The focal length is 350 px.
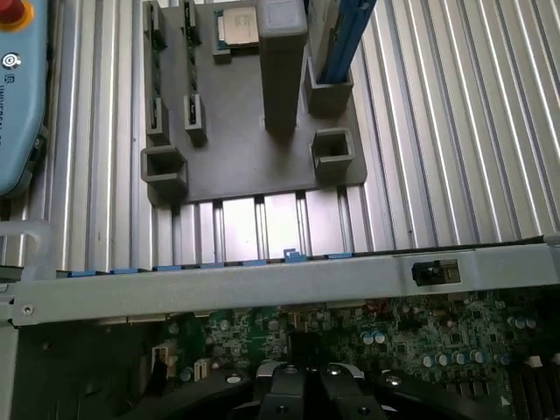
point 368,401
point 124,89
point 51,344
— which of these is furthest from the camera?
point 124,89

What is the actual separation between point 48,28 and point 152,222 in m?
0.251

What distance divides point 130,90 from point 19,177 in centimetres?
13.2

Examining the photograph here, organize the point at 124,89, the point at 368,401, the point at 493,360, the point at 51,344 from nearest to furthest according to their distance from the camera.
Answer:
1. the point at 368,401
2. the point at 51,344
3. the point at 493,360
4. the point at 124,89

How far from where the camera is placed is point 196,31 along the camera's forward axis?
1.114 ft

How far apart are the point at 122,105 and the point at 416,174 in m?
0.301

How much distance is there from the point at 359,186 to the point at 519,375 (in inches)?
7.87

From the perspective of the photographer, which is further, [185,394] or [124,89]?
[124,89]

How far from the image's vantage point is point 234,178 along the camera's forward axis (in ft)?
1.057

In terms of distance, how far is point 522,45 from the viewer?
0.370 m

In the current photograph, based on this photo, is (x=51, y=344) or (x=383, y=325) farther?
(x=383, y=325)

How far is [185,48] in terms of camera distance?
32.6cm

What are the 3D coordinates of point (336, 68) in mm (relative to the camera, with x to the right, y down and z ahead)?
(47, -120, 282)

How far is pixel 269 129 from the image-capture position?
331 mm

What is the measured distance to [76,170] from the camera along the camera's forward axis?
329 millimetres

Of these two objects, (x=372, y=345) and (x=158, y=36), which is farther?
(x=158, y=36)

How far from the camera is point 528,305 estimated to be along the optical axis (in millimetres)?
283

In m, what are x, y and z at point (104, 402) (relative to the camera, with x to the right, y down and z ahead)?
(-0.103, 0.111, 0.200)

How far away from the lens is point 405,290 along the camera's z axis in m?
0.139

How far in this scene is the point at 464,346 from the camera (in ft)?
0.902

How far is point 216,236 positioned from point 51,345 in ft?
0.558

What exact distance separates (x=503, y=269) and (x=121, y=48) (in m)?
0.397

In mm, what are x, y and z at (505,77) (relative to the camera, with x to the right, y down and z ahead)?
(239, -145, 360)
